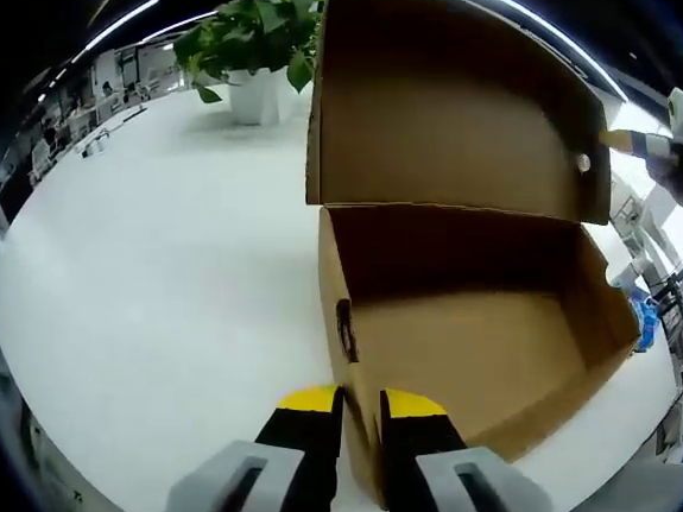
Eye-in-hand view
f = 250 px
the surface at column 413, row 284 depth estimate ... 19.6 centimetres.
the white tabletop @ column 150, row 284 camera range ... 19.5 centimetres.
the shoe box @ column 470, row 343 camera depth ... 16.7 centimetres.
